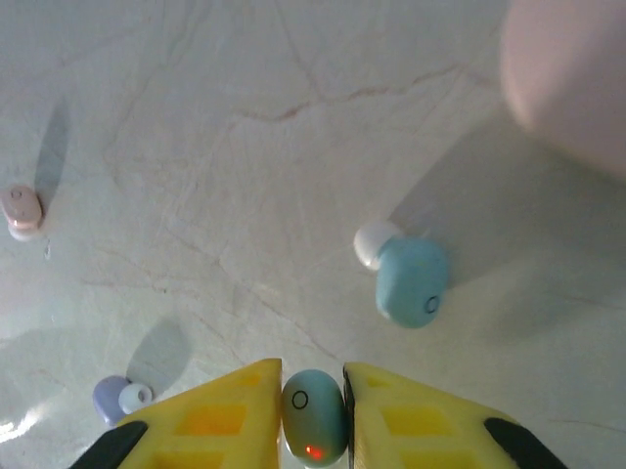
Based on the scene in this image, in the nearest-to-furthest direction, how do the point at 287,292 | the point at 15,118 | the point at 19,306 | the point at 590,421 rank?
the point at 590,421
the point at 287,292
the point at 15,118
the point at 19,306

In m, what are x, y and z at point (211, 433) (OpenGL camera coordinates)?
(-0.018, -0.037, -0.071)

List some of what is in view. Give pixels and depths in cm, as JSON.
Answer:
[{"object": "table", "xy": [196, 147], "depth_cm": 13.3}, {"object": "light blue earbud", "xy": [313, 422], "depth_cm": 7.9}]

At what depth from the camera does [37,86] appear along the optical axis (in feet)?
0.60

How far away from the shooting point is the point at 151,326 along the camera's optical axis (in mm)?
157

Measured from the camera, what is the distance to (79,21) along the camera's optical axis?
16.1cm

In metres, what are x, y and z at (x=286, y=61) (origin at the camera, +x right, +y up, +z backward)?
(-0.006, 0.051, -0.111)

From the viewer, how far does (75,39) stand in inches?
6.44

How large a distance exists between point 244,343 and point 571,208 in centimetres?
10.2

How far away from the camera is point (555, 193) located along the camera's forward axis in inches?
3.17

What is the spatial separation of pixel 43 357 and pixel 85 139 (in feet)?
0.42

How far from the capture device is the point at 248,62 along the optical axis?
11.8cm

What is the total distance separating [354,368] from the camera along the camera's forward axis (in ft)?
0.27

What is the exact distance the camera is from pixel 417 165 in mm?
95

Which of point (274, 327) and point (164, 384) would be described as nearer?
point (274, 327)

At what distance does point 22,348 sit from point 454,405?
25.1cm

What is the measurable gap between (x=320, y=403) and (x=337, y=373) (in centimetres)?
3.4

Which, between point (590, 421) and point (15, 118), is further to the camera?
point (15, 118)
